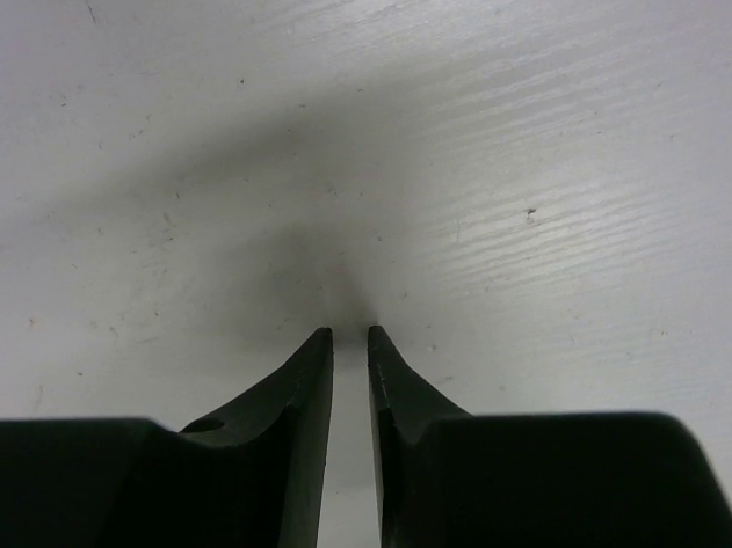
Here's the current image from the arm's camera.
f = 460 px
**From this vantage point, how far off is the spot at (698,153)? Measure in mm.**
123 millimetres

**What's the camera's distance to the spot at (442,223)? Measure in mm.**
134 millimetres

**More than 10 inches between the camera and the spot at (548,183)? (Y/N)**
N

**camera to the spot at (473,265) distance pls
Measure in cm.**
13.9 centimetres

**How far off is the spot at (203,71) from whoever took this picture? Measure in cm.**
11.8 centimetres

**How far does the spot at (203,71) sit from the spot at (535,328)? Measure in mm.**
123 millimetres

